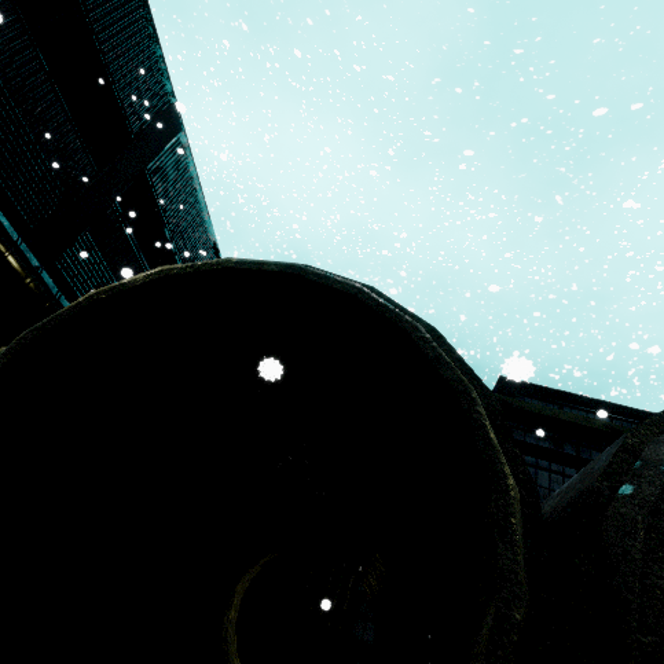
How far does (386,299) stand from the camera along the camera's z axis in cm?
185

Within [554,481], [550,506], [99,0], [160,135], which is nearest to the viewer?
[550,506]

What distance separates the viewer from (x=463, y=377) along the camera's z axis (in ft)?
4.91

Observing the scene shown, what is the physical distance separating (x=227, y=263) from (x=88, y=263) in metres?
13.0

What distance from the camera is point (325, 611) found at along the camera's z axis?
7286mm

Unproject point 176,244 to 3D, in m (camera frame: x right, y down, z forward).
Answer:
(-6.22, -3.53, 16.87)

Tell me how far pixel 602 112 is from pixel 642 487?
413cm

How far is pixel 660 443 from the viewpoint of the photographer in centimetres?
144

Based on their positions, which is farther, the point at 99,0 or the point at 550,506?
the point at 99,0

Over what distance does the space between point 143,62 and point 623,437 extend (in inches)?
621

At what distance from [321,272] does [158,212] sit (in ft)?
50.7

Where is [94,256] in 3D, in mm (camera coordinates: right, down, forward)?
(-7288, -2332, 12806)

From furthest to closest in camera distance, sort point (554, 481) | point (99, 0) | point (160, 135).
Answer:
point (160, 135)
point (99, 0)
point (554, 481)

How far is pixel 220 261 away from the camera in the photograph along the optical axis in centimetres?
184

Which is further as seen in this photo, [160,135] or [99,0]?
[160,135]

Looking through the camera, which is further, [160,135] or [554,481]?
[160,135]

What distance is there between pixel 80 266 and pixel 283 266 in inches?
508

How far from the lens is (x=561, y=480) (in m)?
8.69

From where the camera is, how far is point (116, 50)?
461 inches

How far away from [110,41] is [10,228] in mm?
6627

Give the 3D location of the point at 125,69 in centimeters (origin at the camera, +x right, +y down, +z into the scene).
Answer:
(-610, -774, 1221)

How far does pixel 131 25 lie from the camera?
12.0 metres

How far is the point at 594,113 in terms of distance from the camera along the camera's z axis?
425cm
